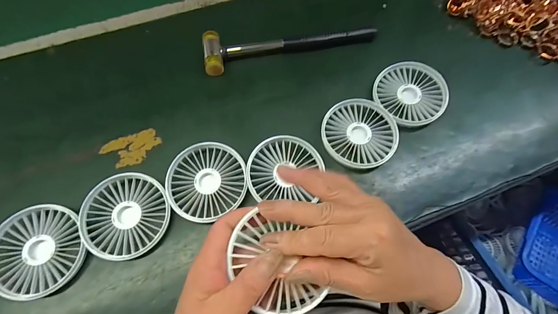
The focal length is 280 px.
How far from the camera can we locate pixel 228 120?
36.1 cm

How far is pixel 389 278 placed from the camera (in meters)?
0.201

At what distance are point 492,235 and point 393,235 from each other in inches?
32.30

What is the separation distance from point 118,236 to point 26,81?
0.263 metres

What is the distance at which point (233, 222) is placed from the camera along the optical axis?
22.7 centimetres

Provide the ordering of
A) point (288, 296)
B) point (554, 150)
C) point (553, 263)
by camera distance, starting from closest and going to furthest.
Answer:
point (288, 296)
point (554, 150)
point (553, 263)

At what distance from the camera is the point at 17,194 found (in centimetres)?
33.3

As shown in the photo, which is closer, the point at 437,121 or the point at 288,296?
the point at 288,296

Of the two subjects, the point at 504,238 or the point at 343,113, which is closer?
the point at 343,113

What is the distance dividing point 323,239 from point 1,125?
0.405m

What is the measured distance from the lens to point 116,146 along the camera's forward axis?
13.45 inches

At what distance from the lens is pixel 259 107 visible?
0.371 metres

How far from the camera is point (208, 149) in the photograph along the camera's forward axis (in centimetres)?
33.1

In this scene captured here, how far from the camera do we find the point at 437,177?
0.330 metres

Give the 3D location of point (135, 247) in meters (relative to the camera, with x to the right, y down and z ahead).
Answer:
(-0.148, 0.093, 0.292)

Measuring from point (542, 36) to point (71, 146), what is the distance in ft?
2.104

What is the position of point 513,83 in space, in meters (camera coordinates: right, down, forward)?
(0.316, -0.099, 0.380)

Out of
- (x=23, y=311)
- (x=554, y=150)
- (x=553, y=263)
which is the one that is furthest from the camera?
(x=553, y=263)

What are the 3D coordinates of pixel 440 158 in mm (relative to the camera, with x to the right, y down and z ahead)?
(194, 2, 340)

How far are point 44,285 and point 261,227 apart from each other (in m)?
0.235

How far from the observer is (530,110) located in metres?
0.362

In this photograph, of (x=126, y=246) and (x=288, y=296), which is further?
(x=126, y=246)

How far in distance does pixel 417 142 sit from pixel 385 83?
0.088 m
